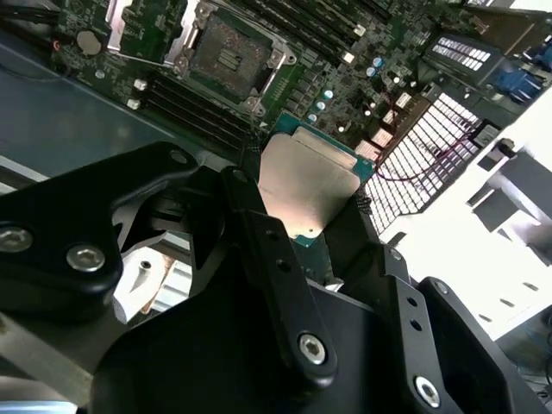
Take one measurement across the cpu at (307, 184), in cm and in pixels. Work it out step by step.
Actual span ≈ 4.3 cm
Opposite edges: (264, 149), (340, 211)
Span in the image = √((340 - 264)² + (211 - 149)²) = 98 px
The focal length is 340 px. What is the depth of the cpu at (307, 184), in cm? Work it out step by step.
Distance = focal length × actual span / span in the image = 340 × 4.3 / 98 = 14.9 cm
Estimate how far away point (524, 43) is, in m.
0.191
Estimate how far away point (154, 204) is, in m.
0.099
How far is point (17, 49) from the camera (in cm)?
31.4
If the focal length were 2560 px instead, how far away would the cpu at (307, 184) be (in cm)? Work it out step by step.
Distance = focal length × actual span / span in the image = 2560 × 4.3 / 98 = 112.3 cm
